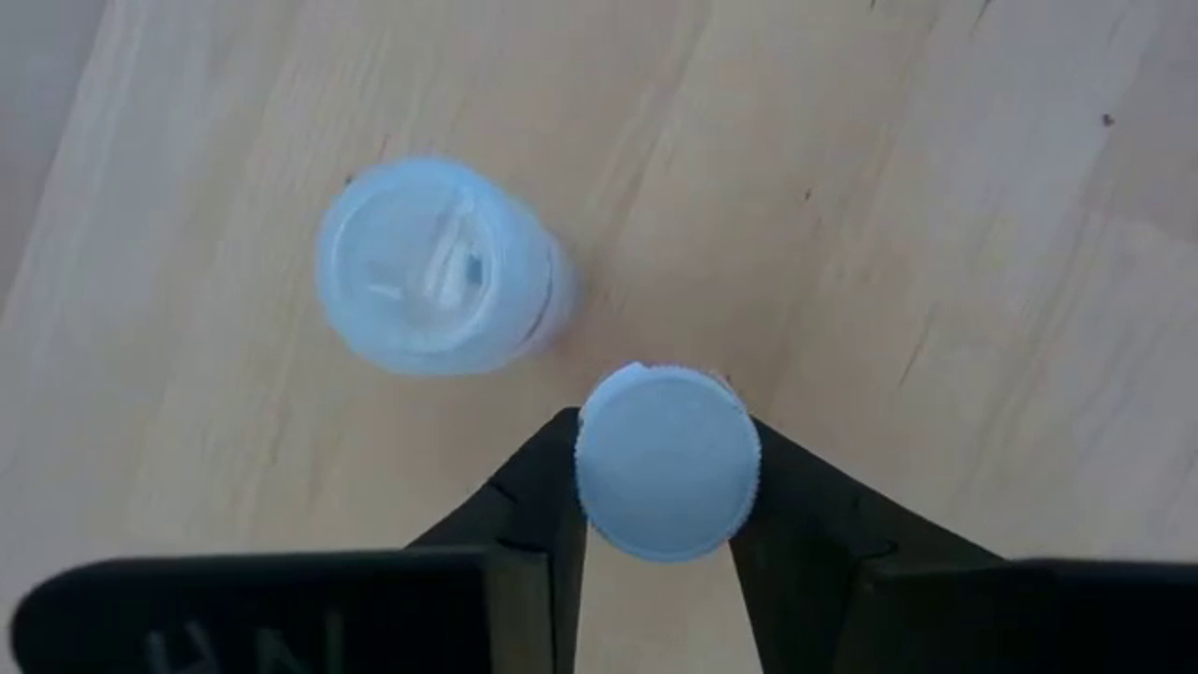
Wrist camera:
Operator: Exceeds 50 mm in width: the pale bluish-white cap at (667, 465)? Write 1 for yes and 0 for no.
Robot: 0
Operator: Find the depth of the pale bluish-white cap at (667, 465). Measure in millimeters.
Robot: ~85 mm
